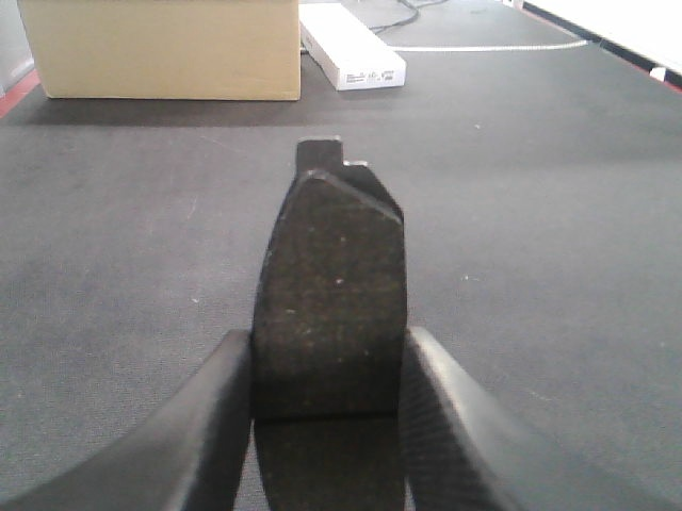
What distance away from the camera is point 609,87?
3.414 ft

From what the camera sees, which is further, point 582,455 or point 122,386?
point 122,386

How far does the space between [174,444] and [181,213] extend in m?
0.576

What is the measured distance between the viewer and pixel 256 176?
28.11 inches

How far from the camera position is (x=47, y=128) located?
82.9cm

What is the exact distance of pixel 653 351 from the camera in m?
0.460

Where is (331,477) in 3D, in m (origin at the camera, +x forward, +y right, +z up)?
(0.129, 0.001, -0.060)

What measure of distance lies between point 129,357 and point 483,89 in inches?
32.87

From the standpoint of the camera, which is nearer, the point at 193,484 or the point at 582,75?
the point at 193,484

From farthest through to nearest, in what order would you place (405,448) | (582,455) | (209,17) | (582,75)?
(582,75) > (209,17) > (582,455) > (405,448)

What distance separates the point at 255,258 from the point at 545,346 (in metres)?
0.293

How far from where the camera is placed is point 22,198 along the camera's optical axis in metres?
0.651

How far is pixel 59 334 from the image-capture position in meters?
0.464

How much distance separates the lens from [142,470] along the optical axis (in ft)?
0.236

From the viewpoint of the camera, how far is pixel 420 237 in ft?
1.969

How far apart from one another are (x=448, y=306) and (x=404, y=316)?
1.300ft

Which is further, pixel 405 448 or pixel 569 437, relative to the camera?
pixel 569 437

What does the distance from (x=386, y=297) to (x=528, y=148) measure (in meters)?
0.755

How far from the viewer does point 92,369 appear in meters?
0.433

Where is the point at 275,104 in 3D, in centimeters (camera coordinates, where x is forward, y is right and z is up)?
(93.4, -9.3, 22.6)

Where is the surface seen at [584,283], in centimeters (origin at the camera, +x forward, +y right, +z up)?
(53.6, 26.0, -5.3)

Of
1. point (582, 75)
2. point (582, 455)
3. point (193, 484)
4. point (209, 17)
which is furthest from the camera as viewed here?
point (582, 75)

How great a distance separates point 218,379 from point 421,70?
109.7cm
